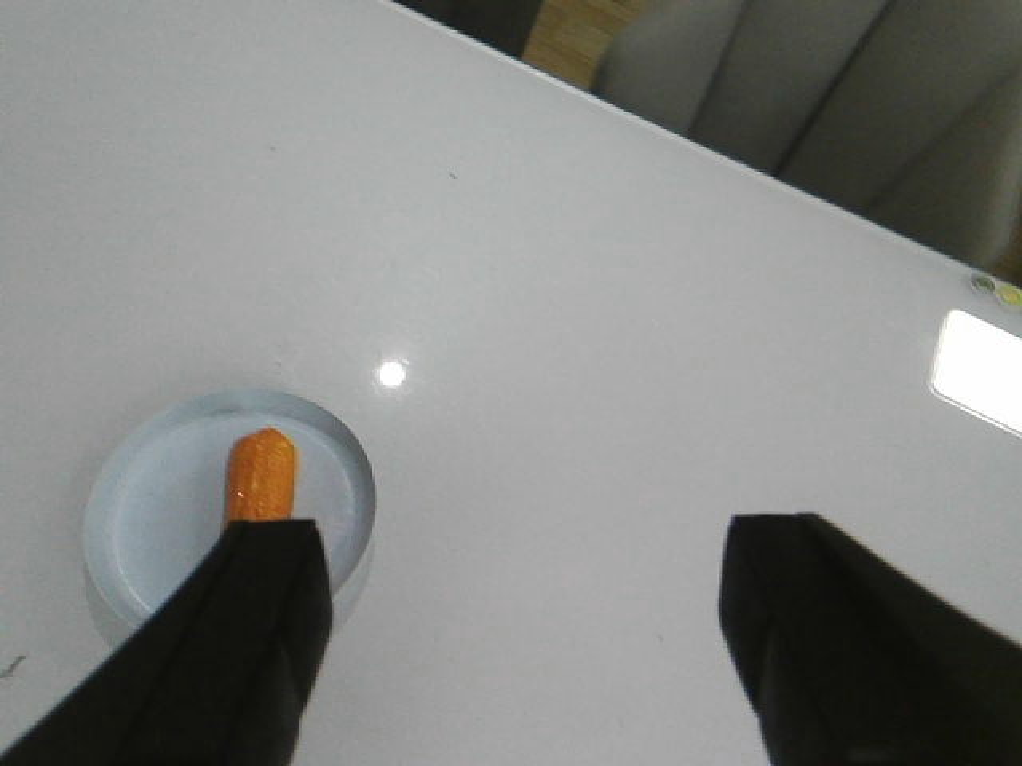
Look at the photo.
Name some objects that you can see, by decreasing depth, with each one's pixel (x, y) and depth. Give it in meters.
gray sofa: [903, 115], 0.849 m
white plate: [154, 511], 0.532 m
orange carrot: [261, 466], 0.516 m

